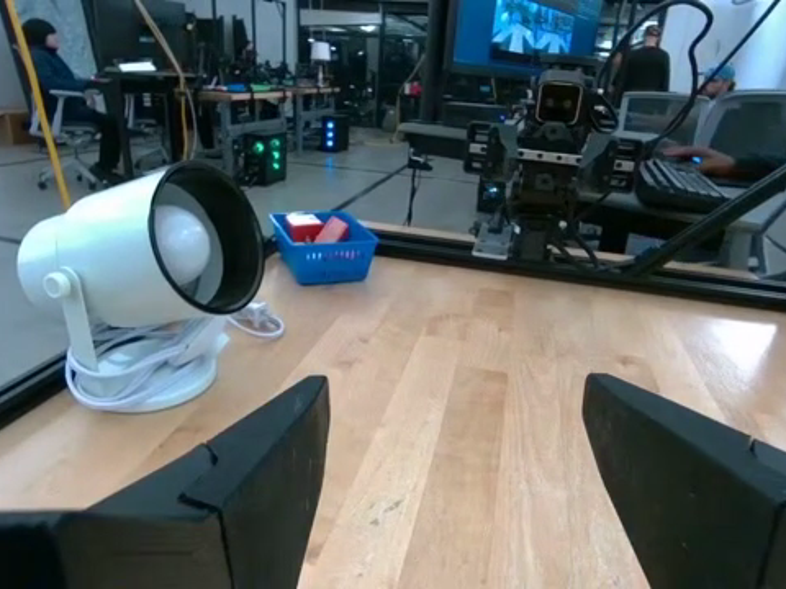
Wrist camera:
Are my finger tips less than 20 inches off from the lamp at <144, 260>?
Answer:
Yes
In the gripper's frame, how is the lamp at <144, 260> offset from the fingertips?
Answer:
Left: 6.8 inches; down: 1.3 inches; forward: 8.6 inches
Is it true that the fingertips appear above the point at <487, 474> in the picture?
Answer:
Yes
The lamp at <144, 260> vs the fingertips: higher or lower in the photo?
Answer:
Higher
